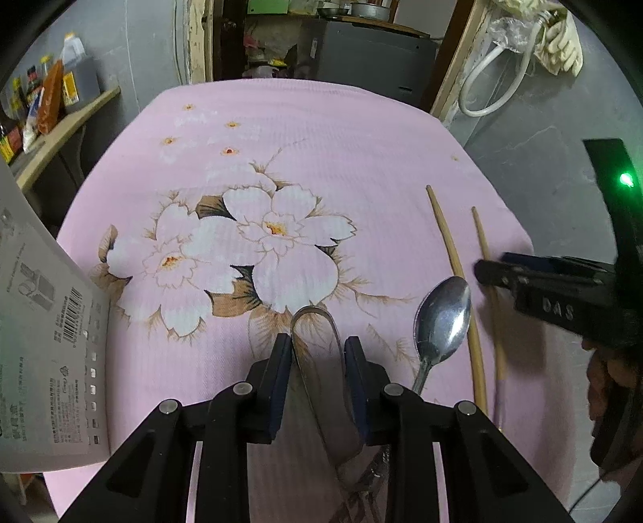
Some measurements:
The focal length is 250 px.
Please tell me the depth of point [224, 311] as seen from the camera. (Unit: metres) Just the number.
0.128

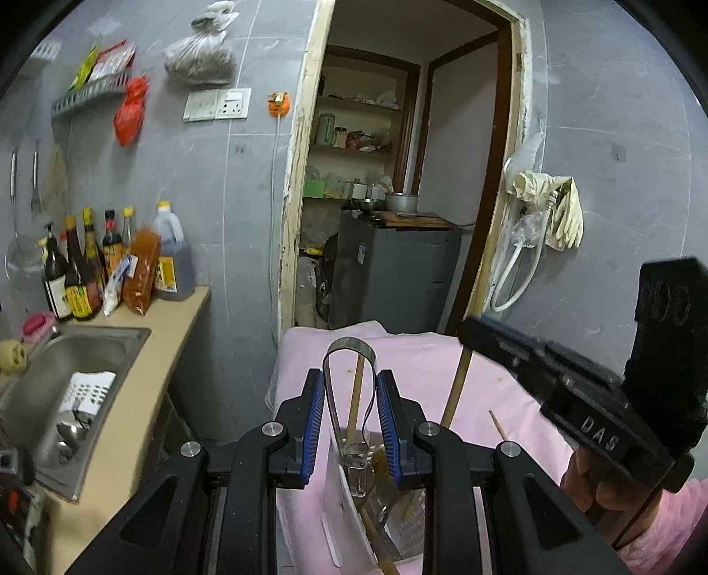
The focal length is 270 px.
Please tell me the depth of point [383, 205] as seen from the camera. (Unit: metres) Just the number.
1.427

